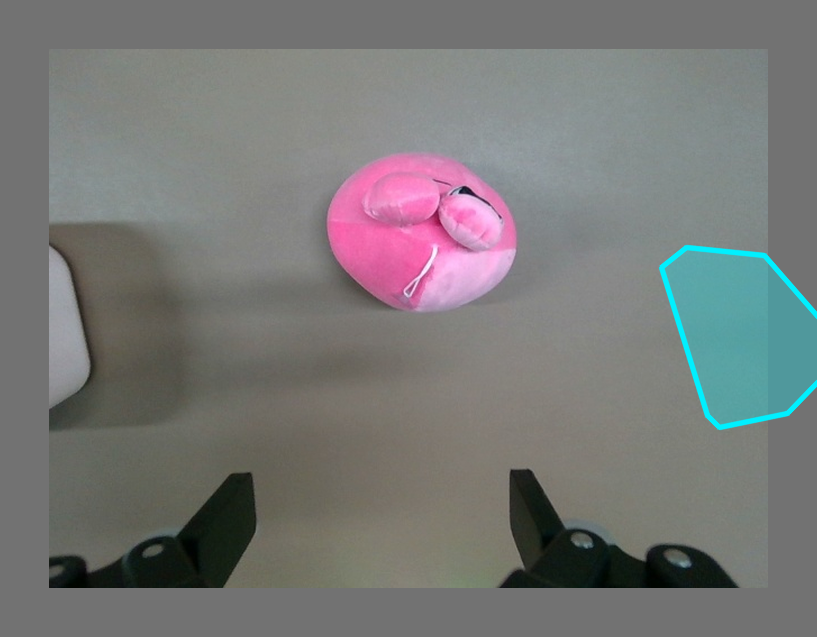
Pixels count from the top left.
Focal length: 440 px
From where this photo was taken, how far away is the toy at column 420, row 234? about 35.3 cm
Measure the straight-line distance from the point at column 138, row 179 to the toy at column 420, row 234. about 35.9 cm
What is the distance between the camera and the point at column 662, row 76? about 46.2 cm
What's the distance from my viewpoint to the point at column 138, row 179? about 49.1 cm
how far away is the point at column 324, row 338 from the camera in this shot about 53.2 cm
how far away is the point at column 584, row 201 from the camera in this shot about 49.2 cm
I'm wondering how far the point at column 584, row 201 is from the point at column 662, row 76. about 14.9 cm
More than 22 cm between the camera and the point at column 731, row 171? yes
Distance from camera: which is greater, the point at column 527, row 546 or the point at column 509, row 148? the point at column 509, row 148
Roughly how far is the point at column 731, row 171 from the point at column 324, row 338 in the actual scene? about 50.6 cm
